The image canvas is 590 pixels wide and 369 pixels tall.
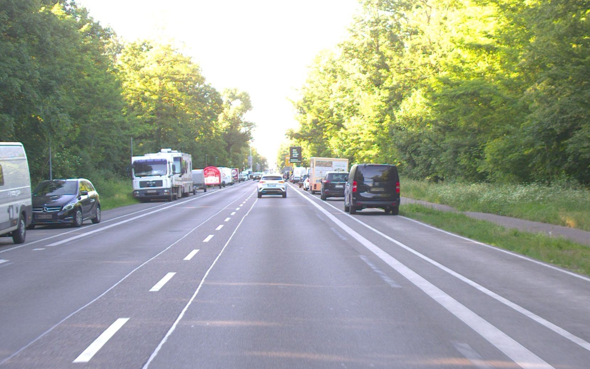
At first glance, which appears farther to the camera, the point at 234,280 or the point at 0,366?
the point at 234,280

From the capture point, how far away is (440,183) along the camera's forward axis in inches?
3036

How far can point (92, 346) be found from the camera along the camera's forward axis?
1076 centimetres

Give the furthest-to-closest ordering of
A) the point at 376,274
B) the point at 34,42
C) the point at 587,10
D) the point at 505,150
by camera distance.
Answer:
1. the point at 34,42
2. the point at 505,150
3. the point at 587,10
4. the point at 376,274

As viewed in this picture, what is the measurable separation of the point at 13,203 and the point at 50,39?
33086mm

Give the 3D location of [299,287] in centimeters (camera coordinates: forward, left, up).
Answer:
(1632, -6, -135)

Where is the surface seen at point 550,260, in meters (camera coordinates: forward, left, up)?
(22.46, -4.66, -1.38)

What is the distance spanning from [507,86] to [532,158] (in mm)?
3603

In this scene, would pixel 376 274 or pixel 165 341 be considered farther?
pixel 376 274

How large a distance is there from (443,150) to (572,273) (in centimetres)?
4931

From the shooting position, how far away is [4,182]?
27.2m

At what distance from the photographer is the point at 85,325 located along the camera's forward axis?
12.4 metres

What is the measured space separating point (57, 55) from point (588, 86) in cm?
3237

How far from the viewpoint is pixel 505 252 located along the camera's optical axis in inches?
956

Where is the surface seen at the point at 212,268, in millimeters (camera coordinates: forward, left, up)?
(19696, 1322, -1333)

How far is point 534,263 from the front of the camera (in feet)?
69.1

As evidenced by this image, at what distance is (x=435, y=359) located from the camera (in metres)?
10.1

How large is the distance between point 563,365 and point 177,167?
2531 inches

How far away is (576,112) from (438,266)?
59.5 feet

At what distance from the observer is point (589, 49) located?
110 ft

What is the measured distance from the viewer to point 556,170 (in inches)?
1953

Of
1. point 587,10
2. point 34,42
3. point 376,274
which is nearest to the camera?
point 376,274
